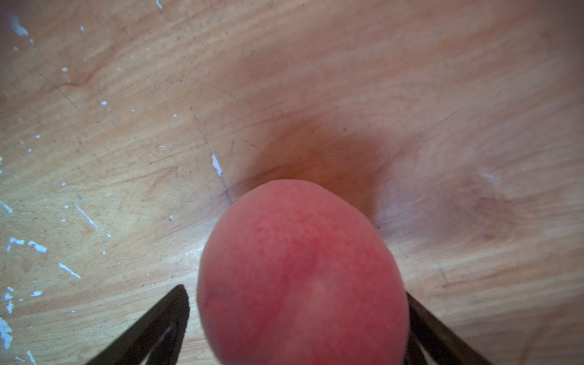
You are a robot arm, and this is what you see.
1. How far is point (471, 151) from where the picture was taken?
Maybe 106 mm.
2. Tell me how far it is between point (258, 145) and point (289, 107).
~26 mm
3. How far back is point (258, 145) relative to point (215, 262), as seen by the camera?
I'd say 47 mm.
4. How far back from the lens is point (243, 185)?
I'd estimate 125 mm.
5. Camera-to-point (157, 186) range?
Its depth is about 132 mm.
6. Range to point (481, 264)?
It's about 119 mm away.
